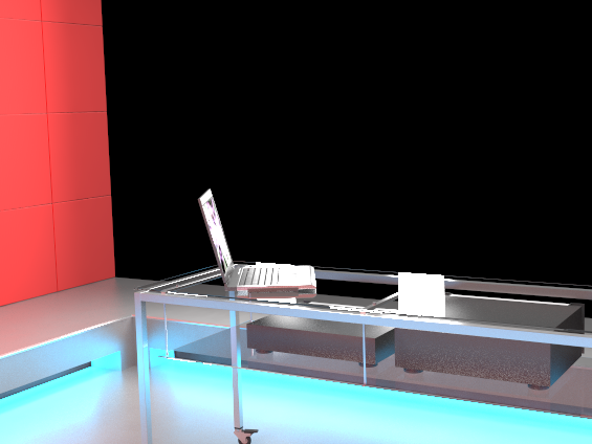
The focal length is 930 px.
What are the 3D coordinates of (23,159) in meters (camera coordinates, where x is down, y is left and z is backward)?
(-0.33, 1.46, -4.91)

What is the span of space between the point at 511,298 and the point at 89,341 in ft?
7.55

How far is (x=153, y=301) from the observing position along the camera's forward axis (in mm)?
2847

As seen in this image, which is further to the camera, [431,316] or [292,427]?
[292,427]

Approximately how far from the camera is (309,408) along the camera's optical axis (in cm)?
383

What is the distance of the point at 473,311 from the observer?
2435mm

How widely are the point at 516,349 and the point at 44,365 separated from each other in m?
2.30

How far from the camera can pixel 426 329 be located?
240 cm

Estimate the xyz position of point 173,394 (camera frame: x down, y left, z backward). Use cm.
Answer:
(76, 54, -407)

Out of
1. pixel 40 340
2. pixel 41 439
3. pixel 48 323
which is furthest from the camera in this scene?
pixel 48 323

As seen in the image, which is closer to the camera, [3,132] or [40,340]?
[40,340]

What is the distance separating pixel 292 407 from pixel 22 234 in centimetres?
194

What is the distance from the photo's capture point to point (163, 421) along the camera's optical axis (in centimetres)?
371

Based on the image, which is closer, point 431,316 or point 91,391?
point 431,316

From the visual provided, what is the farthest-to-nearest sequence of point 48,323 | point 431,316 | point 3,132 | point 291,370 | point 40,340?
1. point 3,132
2. point 48,323
3. point 40,340
4. point 291,370
5. point 431,316

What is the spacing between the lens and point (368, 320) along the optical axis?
2.48 meters

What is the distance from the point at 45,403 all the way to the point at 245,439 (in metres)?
1.06

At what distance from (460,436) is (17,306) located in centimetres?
248

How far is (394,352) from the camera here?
2778 millimetres

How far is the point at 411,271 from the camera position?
15.2 ft

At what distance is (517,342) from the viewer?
2.45 m

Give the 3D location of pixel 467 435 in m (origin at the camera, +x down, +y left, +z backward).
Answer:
(0.79, -0.64, -3.50)

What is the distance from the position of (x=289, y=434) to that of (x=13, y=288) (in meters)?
2.05
